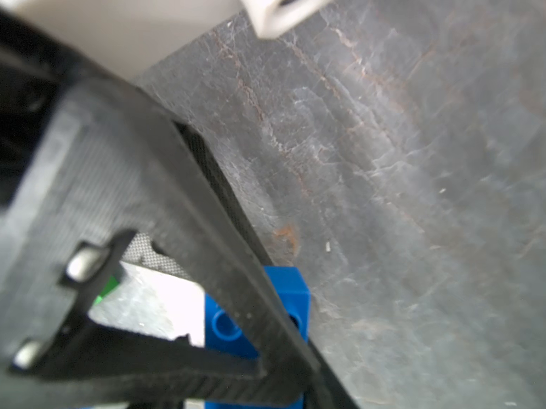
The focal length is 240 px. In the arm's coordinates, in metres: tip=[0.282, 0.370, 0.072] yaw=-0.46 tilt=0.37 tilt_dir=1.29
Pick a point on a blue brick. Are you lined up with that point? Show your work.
Blue brick: pixel (225, 338)
Spot straight below the gripper: (250, 284)
Gap right in the picture: about -0.004 m
Gap up in the picture: about 0.019 m (measured parallel to the ground, though from here the point appears below the landing spot)
Picture right, in the arm's axes = (cos(yaw), sin(yaw)) = (cos(-0.46), sin(-0.46)) = (0.896, -0.444)
Picture up, in the arm's axes = (-sin(yaw), cos(yaw)) = (0.444, 0.896)
Move = gap right * picture right + gap up * picture up = -0.004 * (0.896, -0.444) + 0.019 * (0.444, 0.896) = (0.005, 0.019) m
Goal = tip + move = (0.282, 0.370) + (0.005, 0.019) = (0.287, 0.389) m
Distance to move = sqrt(0.005^2 + 0.019^2) = 0.01965 m
Lined up (within 0.02 m)? 0.01965 < 0.02, so yes
